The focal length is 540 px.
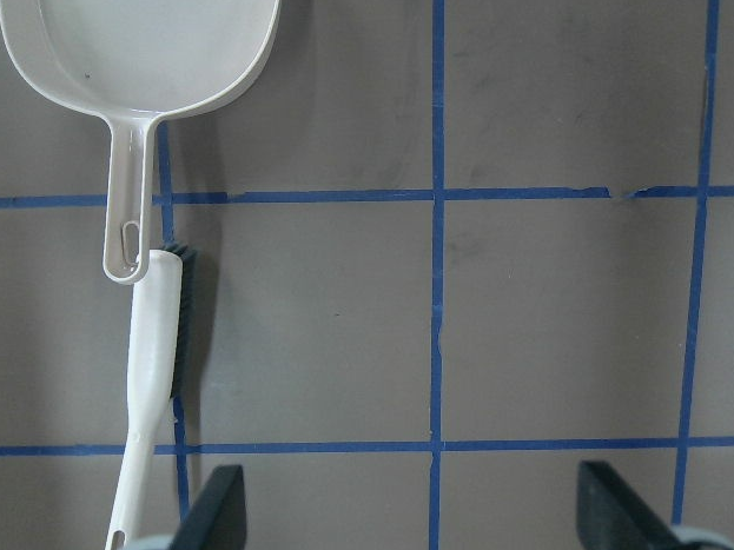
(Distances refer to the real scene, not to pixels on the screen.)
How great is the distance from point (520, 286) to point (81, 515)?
479mm

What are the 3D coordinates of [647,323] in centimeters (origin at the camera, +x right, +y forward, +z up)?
(26.0, 50.2, -4.5)

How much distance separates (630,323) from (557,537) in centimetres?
22.4

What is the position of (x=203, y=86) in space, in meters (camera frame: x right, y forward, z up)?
(-0.142, 0.474, 0.164)

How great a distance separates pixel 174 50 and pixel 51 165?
15.2 cm

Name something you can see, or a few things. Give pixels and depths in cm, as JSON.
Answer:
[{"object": "white dustpan", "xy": [136, 48], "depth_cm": 47.0}]

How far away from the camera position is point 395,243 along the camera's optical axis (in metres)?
0.493

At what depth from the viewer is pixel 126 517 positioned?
0.458 metres

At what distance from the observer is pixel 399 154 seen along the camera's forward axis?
0.482 metres

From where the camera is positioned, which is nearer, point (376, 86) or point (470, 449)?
point (376, 86)

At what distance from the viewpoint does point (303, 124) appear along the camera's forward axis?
47.9cm

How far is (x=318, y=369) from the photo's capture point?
51.1 cm

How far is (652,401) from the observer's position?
512 millimetres

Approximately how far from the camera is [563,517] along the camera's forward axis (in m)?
0.530

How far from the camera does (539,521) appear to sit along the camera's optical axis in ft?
1.742

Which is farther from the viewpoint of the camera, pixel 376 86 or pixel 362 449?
pixel 362 449

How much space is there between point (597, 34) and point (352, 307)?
0.320 meters
